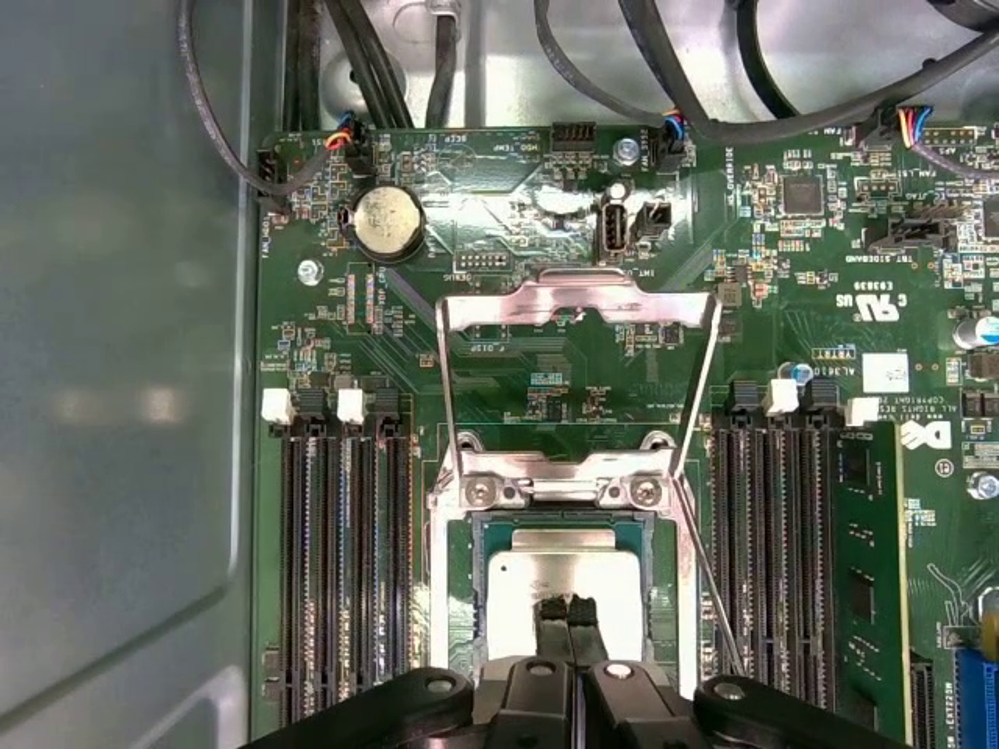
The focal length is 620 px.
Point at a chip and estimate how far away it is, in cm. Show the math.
Pixel: (803, 188)
Opposite edges: (803, 175), (803, 214)
Span in the image = 214 − 175 = 39 px
Real span ≈ 1.2 cm
Distance = focal length × real span / span in the image = 620 × 1.2 / 39 = 19.1 cm
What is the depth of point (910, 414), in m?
0.177
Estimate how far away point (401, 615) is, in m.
0.177
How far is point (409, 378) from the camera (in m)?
0.182
